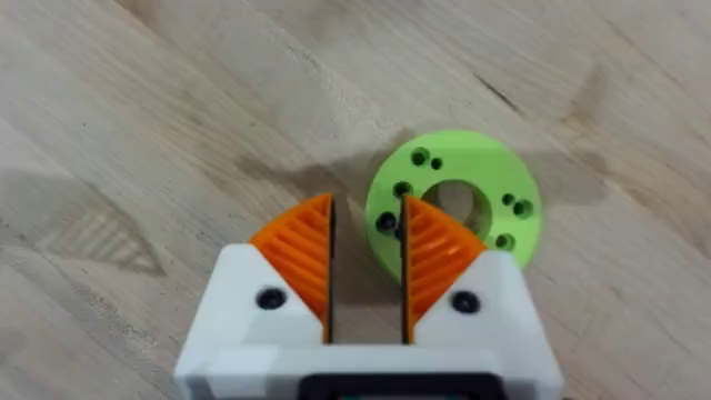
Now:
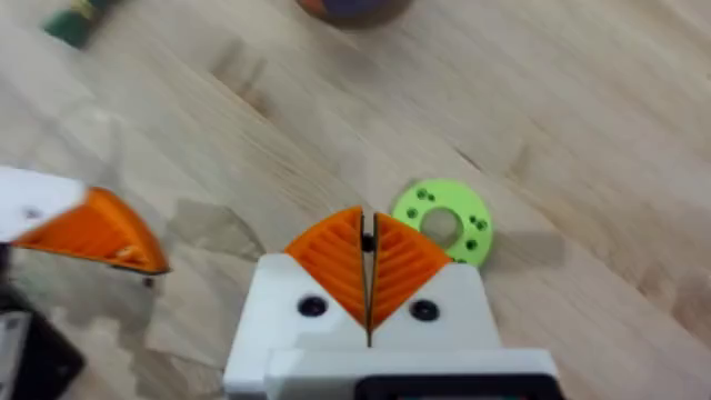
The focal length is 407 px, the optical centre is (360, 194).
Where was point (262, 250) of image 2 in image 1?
[149, 251]
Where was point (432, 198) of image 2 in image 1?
[439, 164]
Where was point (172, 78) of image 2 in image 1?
out of view
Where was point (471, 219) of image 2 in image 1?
[505, 199]
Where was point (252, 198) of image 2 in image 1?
[131, 166]
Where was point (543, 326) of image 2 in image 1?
[616, 366]
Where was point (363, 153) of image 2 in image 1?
[320, 86]
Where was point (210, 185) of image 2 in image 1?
[56, 144]
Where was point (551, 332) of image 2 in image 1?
[628, 376]
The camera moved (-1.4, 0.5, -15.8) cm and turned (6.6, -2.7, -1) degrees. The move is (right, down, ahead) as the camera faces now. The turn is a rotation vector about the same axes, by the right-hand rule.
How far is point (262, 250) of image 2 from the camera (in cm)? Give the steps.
Same point in image 1: (149, 251)
Lens distortion: small
Without the rotation = (149, 251) rotated by (-6.6, 2.7, 1) degrees = (167, 294)
Shift in x = 167 - 262 = -95 px
Pixels from centre = 167 - 360 = -193 px
Depth = (focal length · move right - pixels from centre · move ahead) / shift = (407 · (-1.4) - (-193) · (-15.8)) / (-95) = (-569.8 - 3049.4) / (-95) = -3619.2 / (-95) = 38.1 cm
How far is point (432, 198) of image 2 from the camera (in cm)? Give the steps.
Same point in image 1: (439, 164)
Lens distortion: small
Without the rotation = (439, 164) rotated by (-6.6, 2.7, 1) degrees = (459, 212)
Shift in x = 459 - 432 = 27 px
Pixels from centre = 459 - 360 = 99 px
Depth = (focal length · move right - pixels from centre · move ahead) / shift = (407 · (-1.4) - 99 · (-15.8)) / 27 = (-569.8 - (-1564.2)) / 27 = 994.4 / 27 = 36.8 cm
